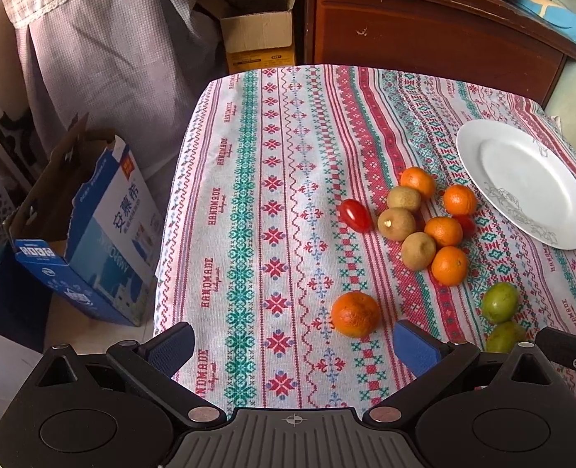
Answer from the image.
Guess how far point (80, 286) is from the lens.
(a) 19.1 centimeters
(b) 38.9 centimeters
(c) 79.3 centimeters
(d) 9.4 centimeters
Answer: b
Guess how far point (208, 52) is from the lens.
(a) 98.4 centimeters
(b) 22.7 centimeters
(c) 47.3 centimeters
Answer: c
Guess how far point (424, 111) is from the lens.
(a) 200.5 centimeters
(b) 111.8 centimeters
(c) 34.7 centimeters
(d) 62.3 centimeters
Answer: c
Guess how far point (74, 242) is from the lens.
(a) 72.3 centimeters
(b) 16.5 centimeters
(c) 34.5 centimeters
Answer: c
Guess how far point (142, 286) is from the lens.
(a) 53.9 centimeters
(b) 29.5 centimeters
Answer: a
Guess how far point (213, 118) is from the lens.
(a) 82.7 centimeters
(b) 129.9 centimeters
(c) 52.7 centimeters
(d) 33.5 centimeters
Answer: d
I want to know how far point (98, 318) is from the camera.
(a) 101.8 centimeters
(b) 50.3 centimeters
(c) 24.9 centimeters
(d) 12.3 centimeters
Answer: b
